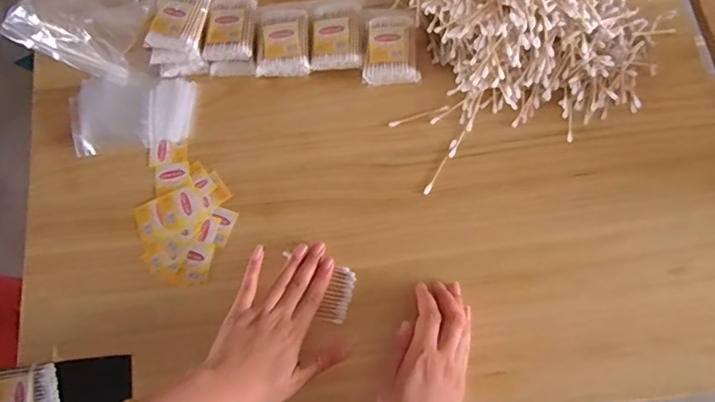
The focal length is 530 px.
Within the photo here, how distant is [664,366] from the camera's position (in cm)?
49.4

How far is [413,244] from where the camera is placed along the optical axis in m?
0.552

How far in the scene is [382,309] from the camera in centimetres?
53.6

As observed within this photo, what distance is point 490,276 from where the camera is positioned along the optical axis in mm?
534

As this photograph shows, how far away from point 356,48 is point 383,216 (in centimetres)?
19.0

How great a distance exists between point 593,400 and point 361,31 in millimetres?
449

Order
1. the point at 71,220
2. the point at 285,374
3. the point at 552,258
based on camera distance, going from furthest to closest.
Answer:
the point at 71,220 > the point at 552,258 > the point at 285,374

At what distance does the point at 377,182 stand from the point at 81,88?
0.357m

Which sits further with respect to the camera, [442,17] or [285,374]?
[442,17]

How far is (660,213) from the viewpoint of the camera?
0.537 m

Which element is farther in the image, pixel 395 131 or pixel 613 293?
pixel 395 131

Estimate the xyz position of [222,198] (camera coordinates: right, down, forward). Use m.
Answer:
(-0.150, -0.003, 0.584)

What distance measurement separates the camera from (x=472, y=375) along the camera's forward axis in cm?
51.2

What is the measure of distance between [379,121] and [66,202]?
0.363 meters

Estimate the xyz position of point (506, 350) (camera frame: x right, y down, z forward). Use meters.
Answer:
(0.147, 0.148, 0.514)

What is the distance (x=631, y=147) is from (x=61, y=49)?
649mm

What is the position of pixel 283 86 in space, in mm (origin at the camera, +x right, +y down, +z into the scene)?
(-85, -132, 614)

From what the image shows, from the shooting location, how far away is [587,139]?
1.879 ft

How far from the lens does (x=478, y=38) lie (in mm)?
560

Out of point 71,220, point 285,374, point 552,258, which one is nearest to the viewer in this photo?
point 285,374

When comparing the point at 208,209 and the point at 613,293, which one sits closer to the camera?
the point at 613,293

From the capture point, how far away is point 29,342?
545 millimetres

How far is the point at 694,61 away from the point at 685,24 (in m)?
0.045
